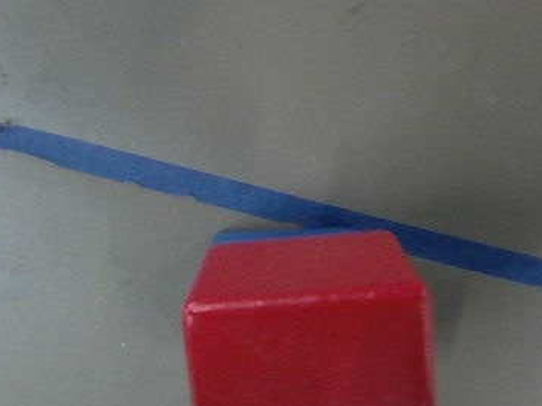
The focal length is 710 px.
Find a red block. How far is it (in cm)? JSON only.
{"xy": [306, 328], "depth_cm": 14.2}
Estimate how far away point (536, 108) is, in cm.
22.5
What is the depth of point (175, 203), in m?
0.233
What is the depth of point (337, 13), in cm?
22.0
